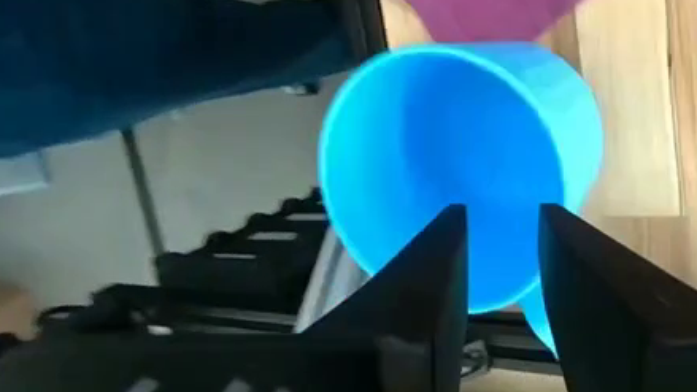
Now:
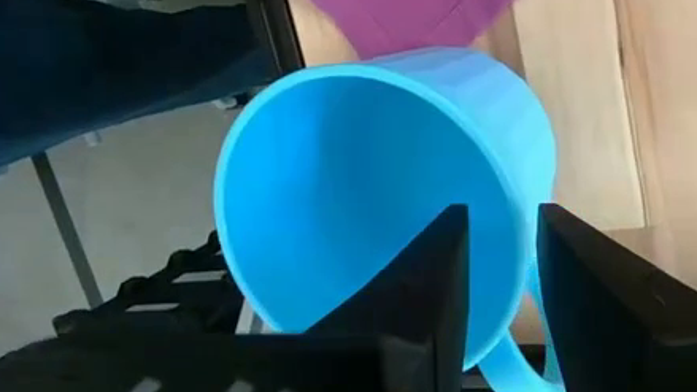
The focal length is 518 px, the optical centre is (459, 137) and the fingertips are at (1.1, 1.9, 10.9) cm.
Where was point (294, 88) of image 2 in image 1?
[390, 64]
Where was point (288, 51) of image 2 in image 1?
[374, 39]
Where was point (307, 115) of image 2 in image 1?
[396, 87]
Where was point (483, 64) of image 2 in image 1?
[545, 57]
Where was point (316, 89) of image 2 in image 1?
[410, 67]
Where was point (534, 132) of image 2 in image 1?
[585, 123]
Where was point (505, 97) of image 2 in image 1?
[563, 89]
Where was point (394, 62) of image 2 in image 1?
[472, 48]
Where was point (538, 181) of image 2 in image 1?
[584, 168]
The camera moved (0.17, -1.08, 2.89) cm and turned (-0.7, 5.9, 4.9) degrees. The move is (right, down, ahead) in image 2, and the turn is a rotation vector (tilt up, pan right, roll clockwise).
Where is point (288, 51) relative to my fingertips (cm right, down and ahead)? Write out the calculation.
Same point in image 1: (374, 39)
Lens distortion: small, but there's too little parallax to triangulate reliably
Depth: about 22.5 cm
Right of the camera = (x - centre x) * depth / focal length = (288 - 459) * 22.5 / 518 = -7.4 cm
Down from the camera = (y - centre y) * depth / focal length = (51 - 137) * 22.5 / 518 = -3.7 cm
Offset = (right, down, depth) - fingertips = (-7.4, -3.7, 22.5) - (1.1, 1.9, 10.9) = (-8.5, -5.6, 11.6) cm
If I closed now, would that point be between the fingertips? no
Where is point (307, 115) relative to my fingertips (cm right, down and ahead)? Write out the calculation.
Same point in image 1: (396, 87)
Lens distortion: small
Without the rotation = (396, 87) rotated by (0.7, -5.9, -4.9) degrees = (337, 88)
Shift in x = 337 - 307 = 30 px
Pixels from centre = 337 - 459 = -122 px
Depth = (focal length * move right - pixels from centre * move ahead) / shift = (518 * 0.17 - (-122) * 2.89) / 30 = (88.06 - (-352.58)) / 30 = 440.64 / 30 = 14.7 cm
Right of the camera = (x - centre x) * depth / focal length = (307 - 459) * 14.7 / 518 = -4.3 cm
Down from the camera = (y - centre y) * depth / focal length = (115 - 137) * 14.7 / 518 = -0.6 cm
Offset = (right, down, depth) - fingertips = (-4.3, -0.6, 14.7) - (1.1, 1.9, 10.9) = (-5.4, -2.5, 3.8) cm
If I closed now, would that point be between the fingertips? no
